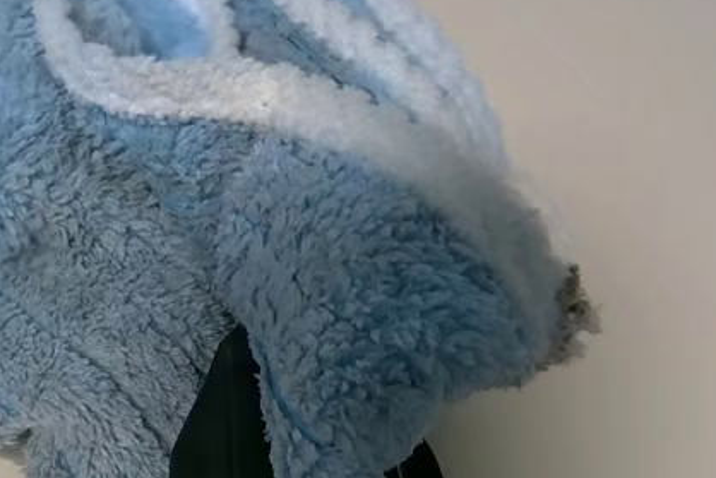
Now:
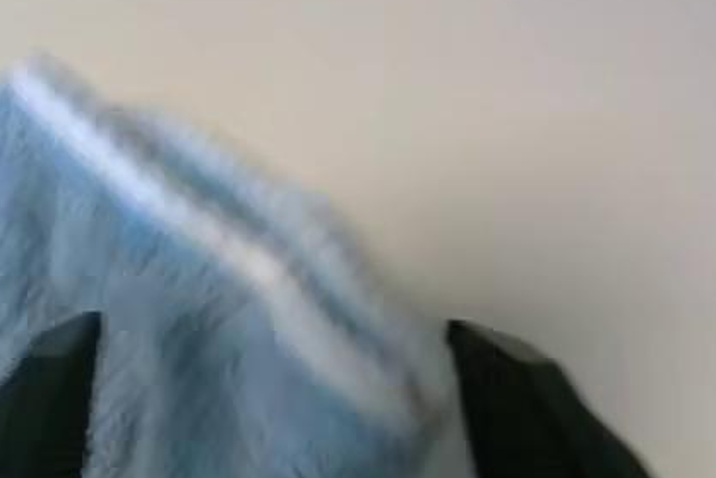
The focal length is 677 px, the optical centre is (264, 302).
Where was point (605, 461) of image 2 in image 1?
on the gripper
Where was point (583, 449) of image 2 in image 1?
on the gripper
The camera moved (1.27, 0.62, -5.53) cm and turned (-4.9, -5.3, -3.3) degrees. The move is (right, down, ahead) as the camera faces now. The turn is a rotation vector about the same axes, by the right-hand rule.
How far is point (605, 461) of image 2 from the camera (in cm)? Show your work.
Same point in image 1: it moves with the camera, so can't triangulate
Estimated depth ≈ 9.0 cm
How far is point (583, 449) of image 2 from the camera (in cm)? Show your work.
Same point in image 1: it moves with the camera, so can't triangulate
Estimated depth ≈ 9.1 cm
